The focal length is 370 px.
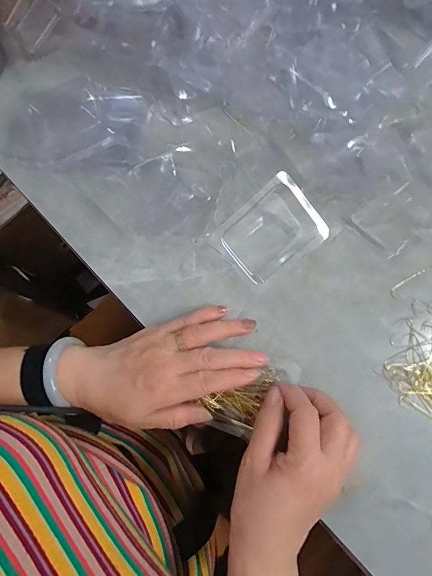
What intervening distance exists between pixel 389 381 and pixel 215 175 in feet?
0.85

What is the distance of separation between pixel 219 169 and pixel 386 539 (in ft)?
1.23

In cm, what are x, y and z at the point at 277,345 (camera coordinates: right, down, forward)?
(5.8, 5.4, 34.7)

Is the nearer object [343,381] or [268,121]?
[343,381]

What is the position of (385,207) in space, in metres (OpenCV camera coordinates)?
(0.172, -0.082, 0.374)

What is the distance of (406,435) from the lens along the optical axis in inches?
13.06

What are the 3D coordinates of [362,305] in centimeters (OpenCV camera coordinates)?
(14.0, 1.7, 35.5)

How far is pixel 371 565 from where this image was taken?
1.037 feet

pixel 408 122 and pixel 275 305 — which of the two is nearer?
pixel 275 305

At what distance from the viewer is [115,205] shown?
37.1 cm

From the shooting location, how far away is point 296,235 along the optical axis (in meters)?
0.37

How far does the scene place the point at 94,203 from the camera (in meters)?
0.37

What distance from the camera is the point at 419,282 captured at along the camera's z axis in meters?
0.36

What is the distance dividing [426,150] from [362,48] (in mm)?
123

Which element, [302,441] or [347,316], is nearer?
[302,441]

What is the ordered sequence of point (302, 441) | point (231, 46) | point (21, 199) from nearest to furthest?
1. point (302, 441)
2. point (231, 46)
3. point (21, 199)

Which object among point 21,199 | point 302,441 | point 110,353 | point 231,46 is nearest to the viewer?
point 302,441

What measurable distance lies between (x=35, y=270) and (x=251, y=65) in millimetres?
815

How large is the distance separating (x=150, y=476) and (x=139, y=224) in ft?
0.89

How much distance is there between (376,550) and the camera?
31.8cm

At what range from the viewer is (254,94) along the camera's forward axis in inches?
15.19

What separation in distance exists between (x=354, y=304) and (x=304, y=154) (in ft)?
0.54

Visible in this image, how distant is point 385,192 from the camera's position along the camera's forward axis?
376mm
